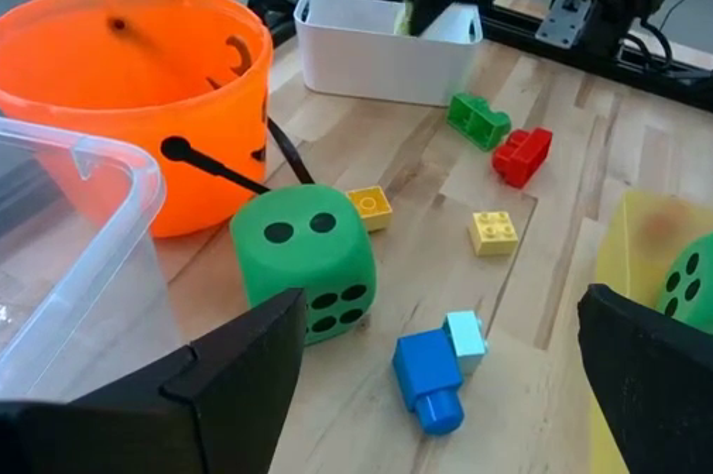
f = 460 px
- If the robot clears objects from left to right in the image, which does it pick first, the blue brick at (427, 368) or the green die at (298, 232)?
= the green die
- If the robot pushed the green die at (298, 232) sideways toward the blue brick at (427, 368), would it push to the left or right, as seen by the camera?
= right
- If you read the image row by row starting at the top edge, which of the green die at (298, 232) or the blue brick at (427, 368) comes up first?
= the green die
